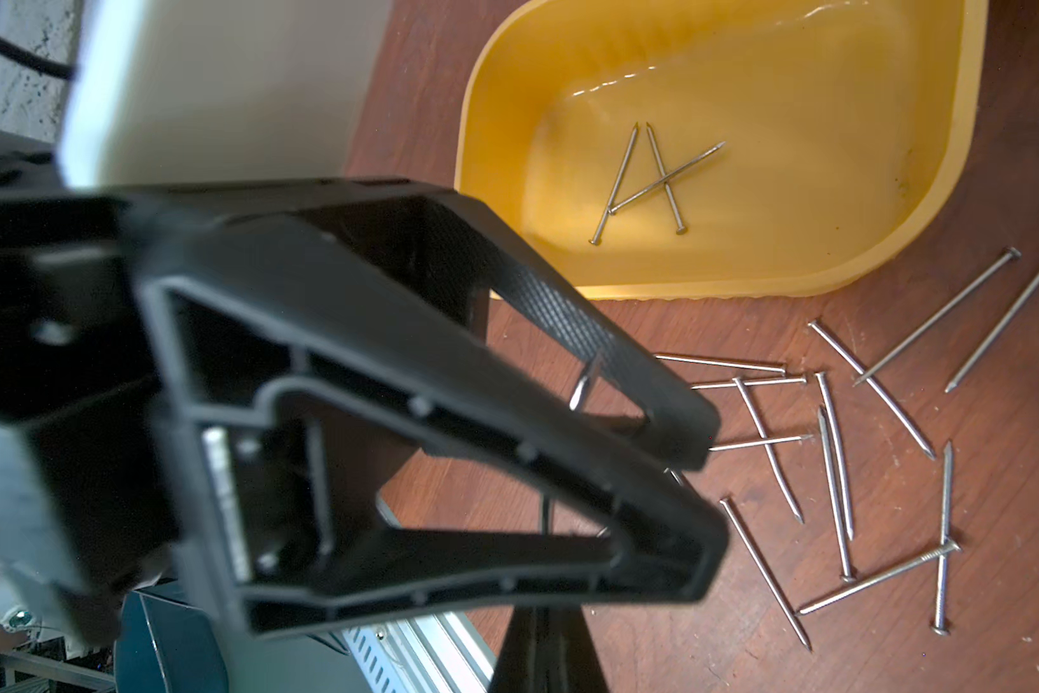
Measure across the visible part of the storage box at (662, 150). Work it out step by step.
True size ≈ 24.3 cm
Edges: (458, 150), (968, 150)
Size in the image = 968 - 458 = 510 px
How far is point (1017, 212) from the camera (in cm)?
17.1
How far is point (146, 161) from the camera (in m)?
0.071
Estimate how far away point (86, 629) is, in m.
0.072
